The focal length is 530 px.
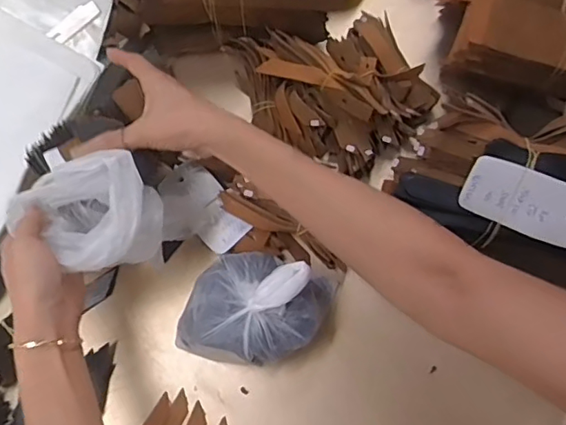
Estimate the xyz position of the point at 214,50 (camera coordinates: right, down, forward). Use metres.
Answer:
(-0.078, -0.185, 0.607)

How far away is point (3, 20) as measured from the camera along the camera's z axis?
527mm

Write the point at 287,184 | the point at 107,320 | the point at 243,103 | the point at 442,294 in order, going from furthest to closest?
the point at 243,103
the point at 107,320
the point at 287,184
the point at 442,294

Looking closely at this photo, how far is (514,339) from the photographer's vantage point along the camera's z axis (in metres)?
0.310

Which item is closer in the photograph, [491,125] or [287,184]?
[287,184]

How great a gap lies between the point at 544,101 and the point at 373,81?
177 mm

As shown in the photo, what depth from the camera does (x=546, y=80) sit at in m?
0.510

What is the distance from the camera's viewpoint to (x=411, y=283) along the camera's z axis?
1.267ft

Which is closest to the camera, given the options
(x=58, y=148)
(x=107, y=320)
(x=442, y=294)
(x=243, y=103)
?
(x=442, y=294)

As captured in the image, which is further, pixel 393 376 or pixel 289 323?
pixel 393 376

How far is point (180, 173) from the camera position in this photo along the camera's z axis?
21.59 inches

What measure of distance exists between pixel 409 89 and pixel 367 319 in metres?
0.244

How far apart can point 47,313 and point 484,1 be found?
480 mm

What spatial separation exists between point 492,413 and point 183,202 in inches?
13.19

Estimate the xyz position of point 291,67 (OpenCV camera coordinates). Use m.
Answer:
(0.008, -0.148, 0.550)

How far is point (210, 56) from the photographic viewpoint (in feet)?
2.011

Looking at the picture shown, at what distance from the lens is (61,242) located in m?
0.427

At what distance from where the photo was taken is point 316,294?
46.7cm

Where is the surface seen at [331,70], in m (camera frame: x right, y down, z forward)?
(0.048, -0.141, 0.532)

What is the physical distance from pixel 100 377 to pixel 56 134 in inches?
8.97

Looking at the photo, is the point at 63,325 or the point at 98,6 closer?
the point at 63,325

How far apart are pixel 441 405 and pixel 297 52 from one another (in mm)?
365

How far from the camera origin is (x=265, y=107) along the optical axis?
1.837 ft
